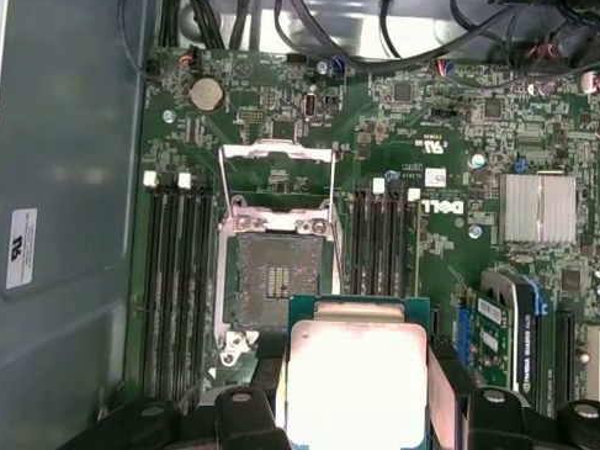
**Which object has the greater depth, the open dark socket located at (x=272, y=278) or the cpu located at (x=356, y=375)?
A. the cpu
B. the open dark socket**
B. the open dark socket

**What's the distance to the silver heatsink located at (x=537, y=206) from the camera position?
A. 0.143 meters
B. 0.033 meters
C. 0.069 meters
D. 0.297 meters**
D. 0.297 meters

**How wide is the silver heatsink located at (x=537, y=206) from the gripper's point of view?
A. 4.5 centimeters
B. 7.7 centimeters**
A. 4.5 centimeters

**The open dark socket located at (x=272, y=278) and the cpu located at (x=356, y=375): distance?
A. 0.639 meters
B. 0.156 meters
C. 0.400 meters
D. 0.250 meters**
B. 0.156 meters

